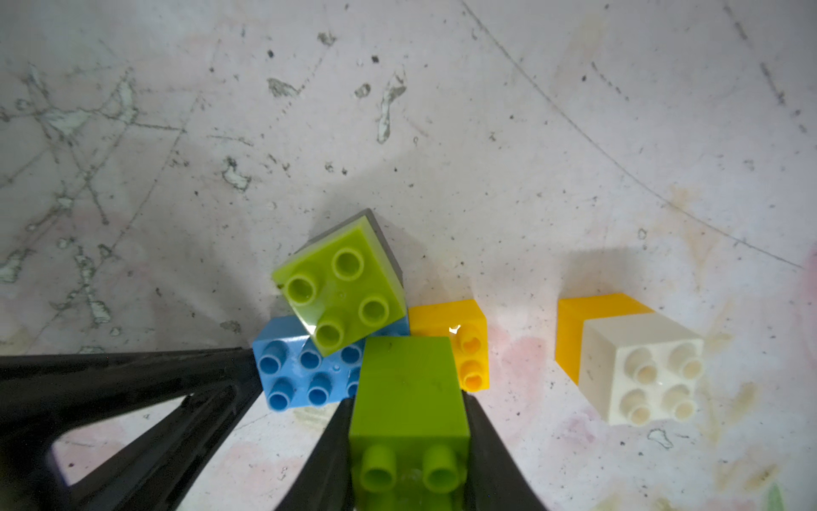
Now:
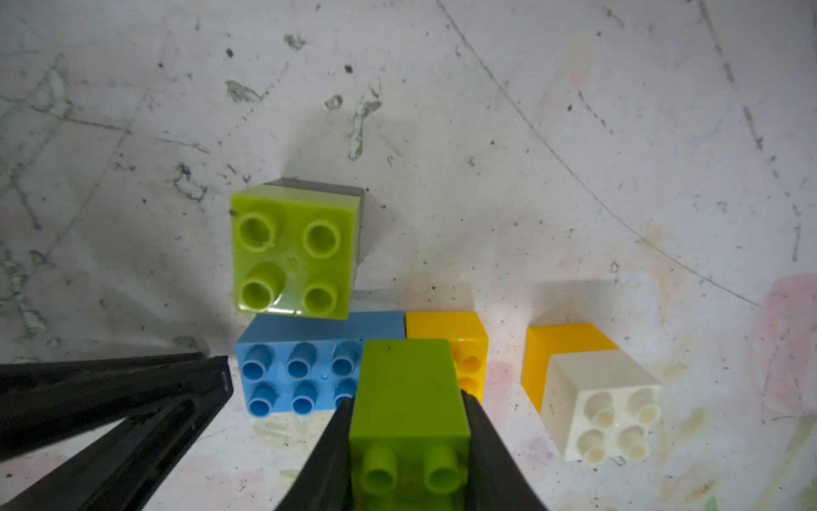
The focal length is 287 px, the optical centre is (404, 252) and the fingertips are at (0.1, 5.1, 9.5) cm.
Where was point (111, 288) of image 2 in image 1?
[166, 277]
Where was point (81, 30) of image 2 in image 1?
[147, 45]
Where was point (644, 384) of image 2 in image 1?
[685, 338]
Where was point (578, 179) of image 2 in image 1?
[598, 147]
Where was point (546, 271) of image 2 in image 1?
[573, 241]
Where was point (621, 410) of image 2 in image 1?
[663, 367]
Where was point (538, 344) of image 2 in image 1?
[571, 312]
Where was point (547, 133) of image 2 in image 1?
[563, 104]
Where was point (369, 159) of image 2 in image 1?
[396, 141]
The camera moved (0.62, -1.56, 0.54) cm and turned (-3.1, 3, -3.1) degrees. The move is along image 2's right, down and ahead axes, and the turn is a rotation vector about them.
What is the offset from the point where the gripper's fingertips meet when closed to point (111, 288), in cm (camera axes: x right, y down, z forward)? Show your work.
In image 1: (166, 277)
Lens distortion: small
Without the rotation = (166, 277) rotated by (3.1, -3, 3.1) degrees = (139, 248)
Shift in y = 248 − 288 = -40 px
Pixels from centre = 248 − 252 = -4 px
Depth = (focal length × move down − pixels from centre × move ahead) / shift = (287 × (-1.56) − (-4) × 0.54) / (-40) = (-447.72 − (-2.16)) / (-40) = -445.56 / (-40) = 11.1 cm
Right of the camera = (x − centre x) × depth / focal length = (111 − 404) × 11.1 / 287 = -11.3 cm
Down from the camera = (y − centre y) × depth / focal length = (288 − 252) × 11.1 / 287 = 1.4 cm
Offset = (right, down, depth) − fingertips = (-11.3, 1.4, 11.1) − (0.1, 5.1, 9.5) = (-11.4, -3.7, 1.6) cm
If I closed now, would that point be between the fingertips? no
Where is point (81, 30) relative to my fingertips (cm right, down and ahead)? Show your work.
In image 1: (147, 45)
Lens distortion: small
Without the rotation = (147, 45) rotated by (3.1, -3, 3.1) degrees = (119, -7)
Shift in x = 119 − 81 = 38 px
Pixels from centre = 119 − 404 = -285 px
Depth = (focal length × move right − pixels from centre × move ahead) / shift = (287 × 0.62 − (-285) × 0.54) / 38 = (177.94 − (-153.9)) / 38 = 331.84 / 38 = 8.7 cm
Right of the camera ≈ -9.9 cm
Down from the camera ≈ -6.3 cm
Offset = (right, down, depth) − fingertips = (-9.9, -6.3, 8.7) − (0.1, 5.1, 9.5) = (-10.0, -11.4, -0.8) cm
If I closed now, would that point be between the fingertips? no
